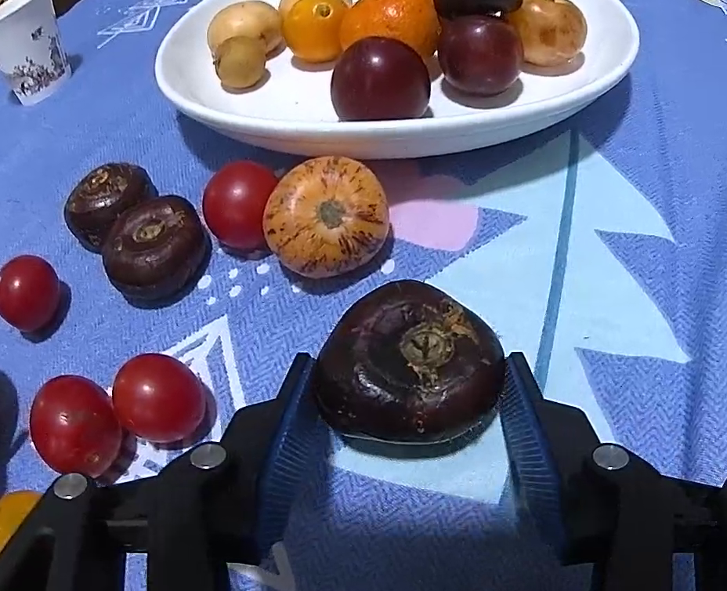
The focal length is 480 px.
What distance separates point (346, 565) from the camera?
111 millimetres

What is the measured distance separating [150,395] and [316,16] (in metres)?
0.19

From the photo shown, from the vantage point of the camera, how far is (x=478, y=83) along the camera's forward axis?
0.603 feet

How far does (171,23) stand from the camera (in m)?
0.34

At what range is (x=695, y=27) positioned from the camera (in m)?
0.25

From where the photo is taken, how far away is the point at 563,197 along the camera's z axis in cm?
17.1

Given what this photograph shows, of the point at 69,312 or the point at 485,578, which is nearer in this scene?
the point at 485,578

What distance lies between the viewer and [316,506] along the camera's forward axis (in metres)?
0.12

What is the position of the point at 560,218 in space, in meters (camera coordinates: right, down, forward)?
(0.072, -0.028, 0.165)

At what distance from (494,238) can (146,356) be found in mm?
120

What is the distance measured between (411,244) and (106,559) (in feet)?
0.44

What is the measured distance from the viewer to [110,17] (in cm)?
39.1

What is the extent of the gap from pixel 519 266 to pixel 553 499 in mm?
95

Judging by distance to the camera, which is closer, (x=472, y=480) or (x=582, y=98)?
(x=472, y=480)

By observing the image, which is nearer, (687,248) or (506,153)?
(687,248)

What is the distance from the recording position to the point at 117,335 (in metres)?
0.16

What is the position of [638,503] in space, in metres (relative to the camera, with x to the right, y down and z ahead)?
(0.043, 0.035, 0.064)
